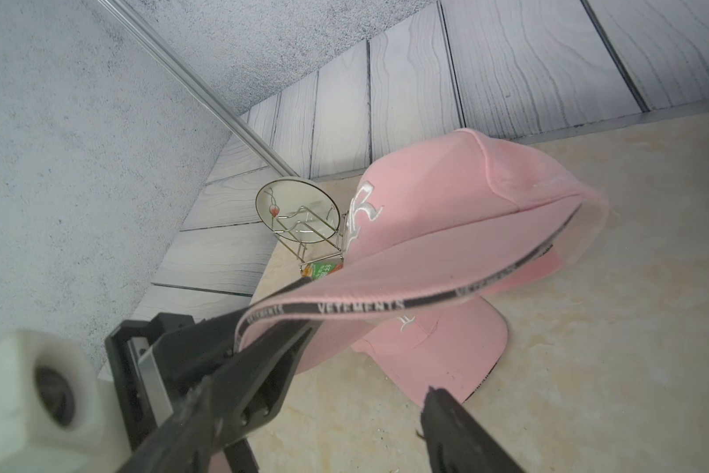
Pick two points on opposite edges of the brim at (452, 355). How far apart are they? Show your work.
Real size ≈ 16.5 cm
Edges: (390, 378), (507, 335)
Apparent size = √((507 - 390)² + (378 - 335)²) = 125 px
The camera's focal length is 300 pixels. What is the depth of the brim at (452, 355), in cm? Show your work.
Depth = focal length × real size / apparent size = 300 × 16.5 / 125 = 39.6 cm
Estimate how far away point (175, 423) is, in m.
0.076
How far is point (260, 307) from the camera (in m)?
0.137
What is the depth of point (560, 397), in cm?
30.9
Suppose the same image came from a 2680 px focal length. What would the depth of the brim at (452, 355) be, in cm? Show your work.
Depth = focal length × real size / apparent size = 2680 × 16.5 / 125 = 353.8 cm
